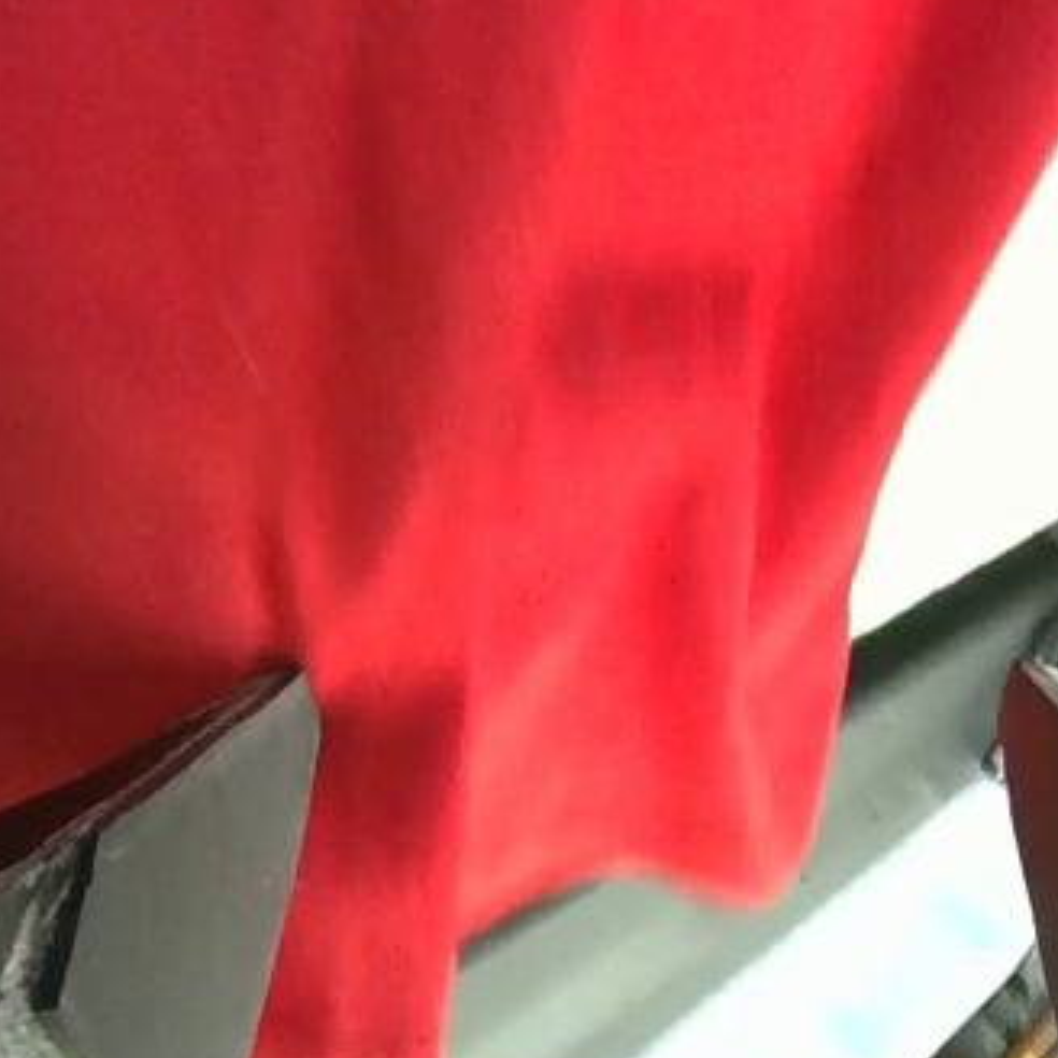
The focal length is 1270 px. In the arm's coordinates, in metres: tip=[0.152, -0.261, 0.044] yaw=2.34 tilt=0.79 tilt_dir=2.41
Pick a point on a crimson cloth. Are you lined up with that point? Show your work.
Crimson cloth: at (382, 224)
Going straight down, the gripper lands at: (517, 588)
Gap right in the picture ≈ -0.007 m
Gap up in the picture ≈ 0.055 m
Picture right, in the arm's axes = (cos(yaw), sin(yaw)) = (cos(2.34), sin(2.34)) = (-0.696, 0.718)
Picture up, in the arm's axes = (-sin(yaw), cos(yaw)) = (-0.718, -0.696)
Move = gap right * picture right + gap up * picture up = -0.007 * (-0.696, 0.718) + 0.055 * (-0.718, -0.696) = (-0.035, -0.043) m
New position = tip + move = (0.152, -0.261) + (-0.035, -0.043) = (0.117, -0.304) m
Length of the move = sqrt((-0.035)^2 + (-0.043)^2) = 0.055 m
Lined up (within 0.02 m)? 0.055 >= 0.02, so no
